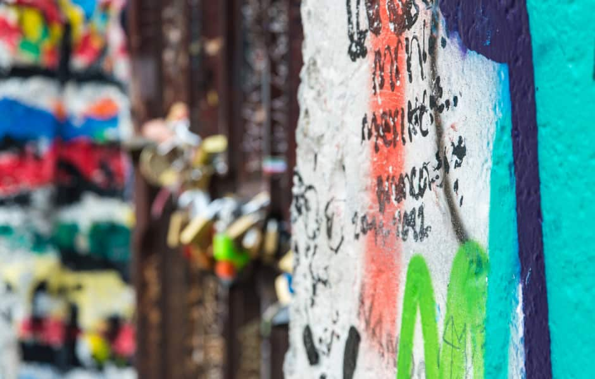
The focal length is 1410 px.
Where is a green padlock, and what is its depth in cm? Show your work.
Pixel: (229, 251)
Edges: (212, 238), (245, 264)
Size in pixels = √((245 - 212)² + (264 - 238)²) = 42 px
True size ≈ 4.7 cm
Depth = focal length · true size / size in pixels = 1410 · 4.7 / 42 = 157.8 cm
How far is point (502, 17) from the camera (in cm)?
86.7
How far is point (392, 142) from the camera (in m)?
0.962
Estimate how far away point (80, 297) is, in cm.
214.6
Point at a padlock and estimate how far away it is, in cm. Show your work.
Pixel: (271, 240)
Edges: (268, 263), (273, 218)
Size in pixels = √((273 - 268)² + (263 - 218)²) = 45 px
True size ≈ 4.8 cm
Depth = focal length · true size / size in pixels = 1410 · 4.8 / 45 = 150.4 cm
